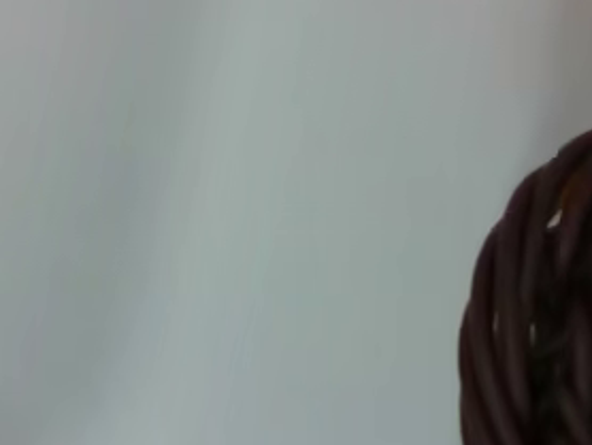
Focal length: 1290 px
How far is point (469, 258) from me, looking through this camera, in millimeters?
259 millimeters
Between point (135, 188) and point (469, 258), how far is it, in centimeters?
6.8 centimeters
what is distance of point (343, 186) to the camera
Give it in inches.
10.2 inches
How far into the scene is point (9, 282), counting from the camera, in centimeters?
24.9 centimeters
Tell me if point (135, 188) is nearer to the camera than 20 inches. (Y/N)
Y
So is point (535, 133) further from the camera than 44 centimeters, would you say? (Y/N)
N
